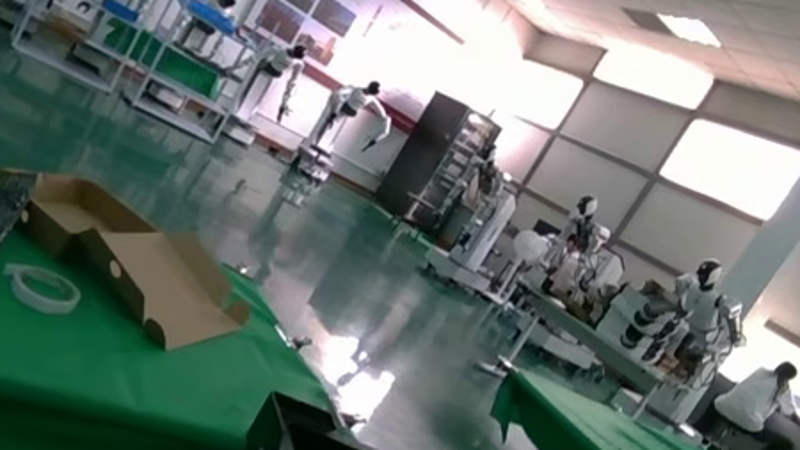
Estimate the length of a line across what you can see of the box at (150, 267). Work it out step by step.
Real span: about 41.1 cm
Edge pixels: (39, 177), (228, 331)
Span in pixels = sqrt((228 - 39)^2 + (331 - 177)^2) = 244 px
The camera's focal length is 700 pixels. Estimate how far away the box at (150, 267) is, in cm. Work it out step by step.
Distance from the camera = focal length * real span / span in pixels = 700 * 41.1 / 244 = 117.9 cm
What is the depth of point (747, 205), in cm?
775.3
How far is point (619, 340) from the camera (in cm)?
412.2
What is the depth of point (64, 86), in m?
6.016
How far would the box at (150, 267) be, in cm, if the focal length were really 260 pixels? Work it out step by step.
Distance from the camera = focal length * real span / span in pixels = 260 * 41.1 / 244 = 43.8 cm
